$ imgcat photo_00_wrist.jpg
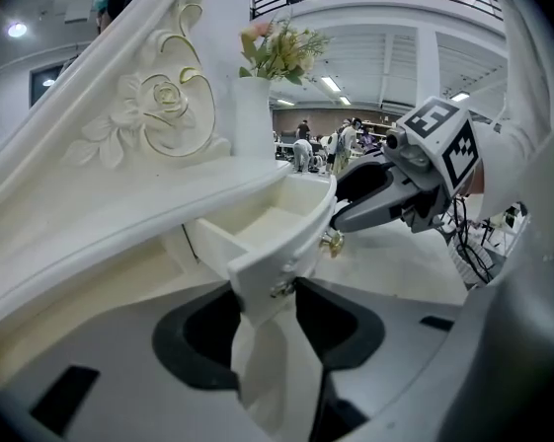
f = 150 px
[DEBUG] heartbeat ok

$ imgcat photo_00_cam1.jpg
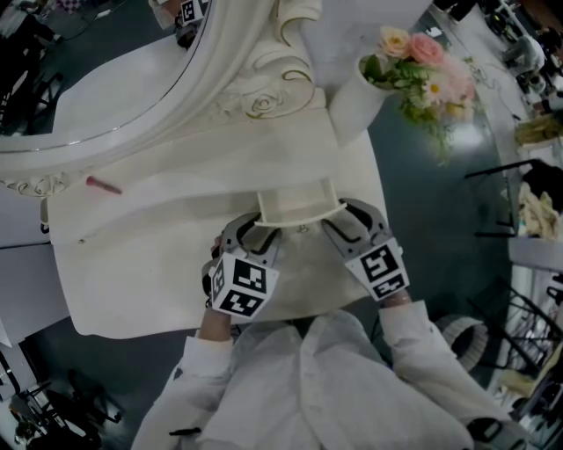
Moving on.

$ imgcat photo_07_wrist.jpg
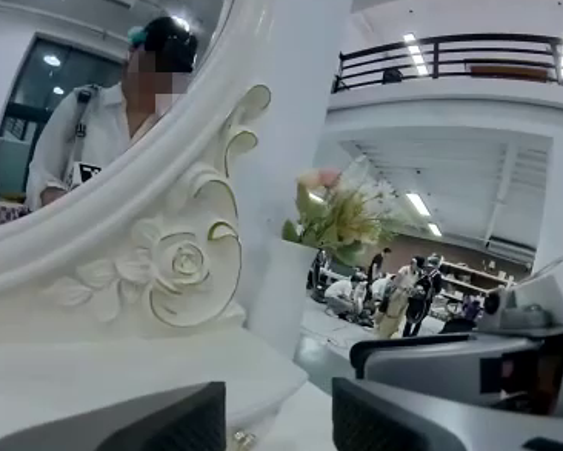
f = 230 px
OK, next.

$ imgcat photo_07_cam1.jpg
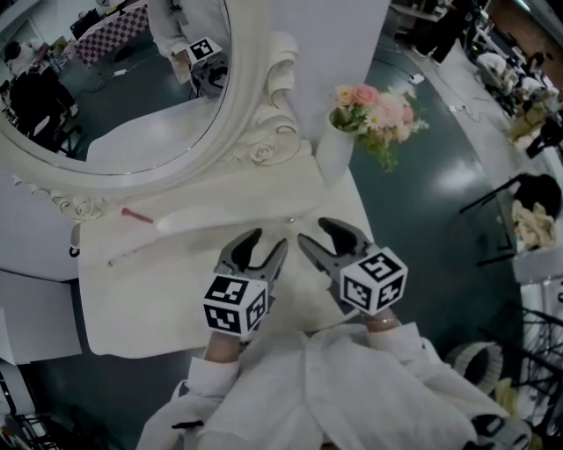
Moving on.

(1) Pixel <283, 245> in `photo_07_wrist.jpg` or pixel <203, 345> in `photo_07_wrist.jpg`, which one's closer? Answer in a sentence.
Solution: Pixel <203, 345> in `photo_07_wrist.jpg` is the nearer one.
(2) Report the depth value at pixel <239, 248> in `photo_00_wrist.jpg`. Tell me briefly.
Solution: Close to 8.4 centimetres.
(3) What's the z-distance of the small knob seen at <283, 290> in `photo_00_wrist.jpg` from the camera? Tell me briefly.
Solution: Close to 9.7 centimetres.
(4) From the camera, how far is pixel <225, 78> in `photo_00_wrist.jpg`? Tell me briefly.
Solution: Maybe 21.1 centimetres.
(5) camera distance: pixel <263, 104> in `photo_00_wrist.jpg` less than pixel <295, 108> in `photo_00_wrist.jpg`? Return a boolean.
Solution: True
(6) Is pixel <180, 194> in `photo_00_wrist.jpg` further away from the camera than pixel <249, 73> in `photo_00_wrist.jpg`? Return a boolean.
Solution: False
